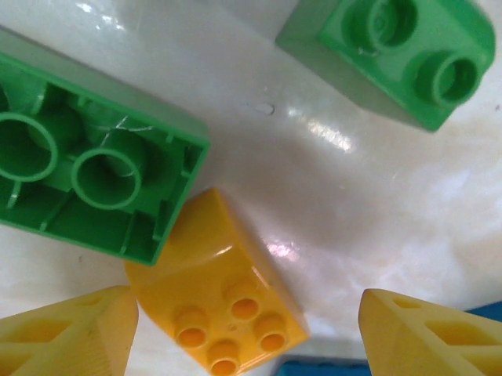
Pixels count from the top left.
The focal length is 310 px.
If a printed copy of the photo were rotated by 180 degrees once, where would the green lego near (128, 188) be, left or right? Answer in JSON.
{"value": "right"}
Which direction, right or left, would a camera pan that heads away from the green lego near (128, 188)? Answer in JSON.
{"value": "right"}
